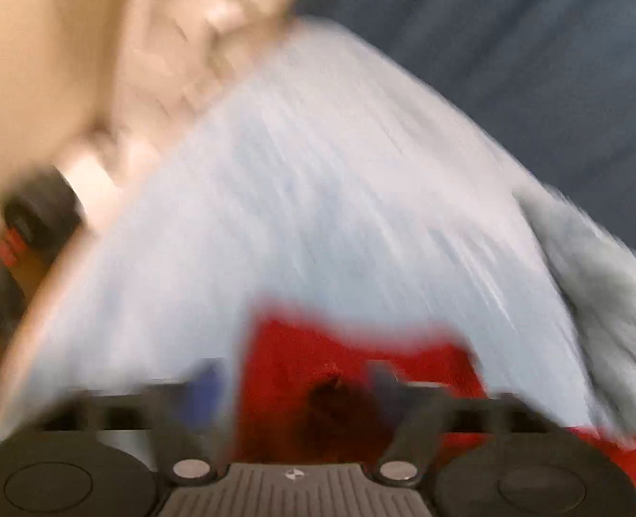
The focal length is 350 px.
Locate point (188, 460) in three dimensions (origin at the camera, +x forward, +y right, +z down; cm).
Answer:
(5.8, -2.5, 4.0)

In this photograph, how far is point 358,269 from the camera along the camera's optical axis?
0.450 metres

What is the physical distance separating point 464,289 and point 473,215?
0.237 metres

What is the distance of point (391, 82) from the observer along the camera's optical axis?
0.925m

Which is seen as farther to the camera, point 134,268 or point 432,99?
point 432,99

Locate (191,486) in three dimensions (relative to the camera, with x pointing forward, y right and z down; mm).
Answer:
(52, -23, 41)

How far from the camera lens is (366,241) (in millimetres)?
487

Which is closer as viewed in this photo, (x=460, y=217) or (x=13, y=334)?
(x=13, y=334)

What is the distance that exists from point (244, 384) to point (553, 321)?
725 millimetres

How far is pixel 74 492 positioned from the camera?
4.1 centimetres

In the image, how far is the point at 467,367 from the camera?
409 mm

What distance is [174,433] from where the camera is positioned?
0.221ft

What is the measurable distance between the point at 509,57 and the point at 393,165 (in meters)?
0.745

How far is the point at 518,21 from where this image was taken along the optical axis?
2.627 feet

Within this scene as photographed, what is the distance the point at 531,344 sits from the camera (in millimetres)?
575

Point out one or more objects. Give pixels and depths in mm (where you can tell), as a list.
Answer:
- small red garment (336, 367)
- grey garment (614, 287)
- dark blue sofa (519, 59): 896 mm

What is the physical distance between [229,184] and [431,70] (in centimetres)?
96.0

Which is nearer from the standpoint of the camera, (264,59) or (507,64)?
(264,59)
